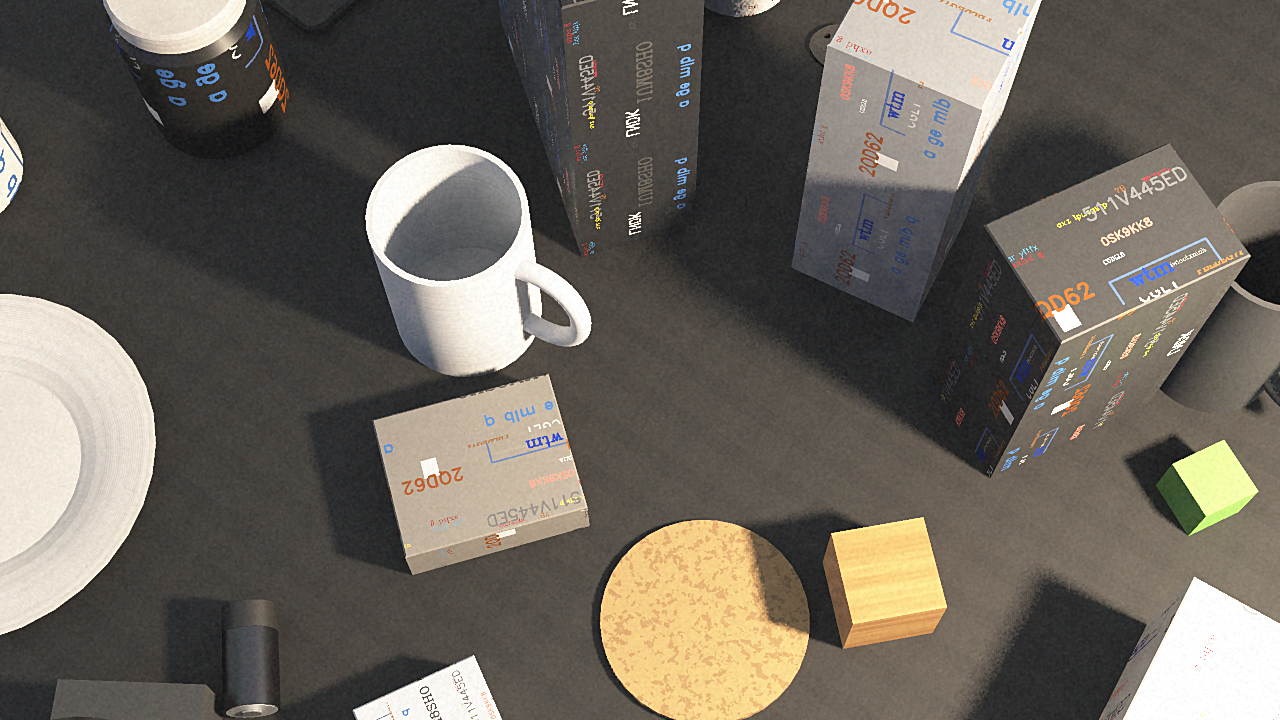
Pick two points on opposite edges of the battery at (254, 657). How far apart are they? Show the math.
True span ≈ 2.5 cm
Opposite edges: (222, 659), (278, 657)
Span in pixels = √((278 - 222)² + (659 - 657)²) = 56 px
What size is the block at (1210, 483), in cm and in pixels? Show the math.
True span ≈ 3.9 cm
Opposite edges: (1171, 509), (1240, 465)
Span in pixels = √((1240 - 1171)² + (509 - 465)²) = 82 px
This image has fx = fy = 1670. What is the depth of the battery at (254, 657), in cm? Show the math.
Distance = focal length × true span / span in pixels = 1670 × 2.5 / 56 = 74.6 cm
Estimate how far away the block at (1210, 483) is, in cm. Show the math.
Distance = focal length × true span / span in pixels = 1670 × 3.9 / 82 = 79.4 cm
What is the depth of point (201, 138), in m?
0.88
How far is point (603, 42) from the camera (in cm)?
71.2
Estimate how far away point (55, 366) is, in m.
0.85
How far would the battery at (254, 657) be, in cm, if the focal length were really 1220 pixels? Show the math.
Distance = focal length × true span / span in pixels = 1220 × 2.5 / 56 = 54.5 cm
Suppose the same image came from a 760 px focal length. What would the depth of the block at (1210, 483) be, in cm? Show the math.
Distance = focal length × true span / span in pixels = 760 × 3.9 / 82 = 36.1 cm
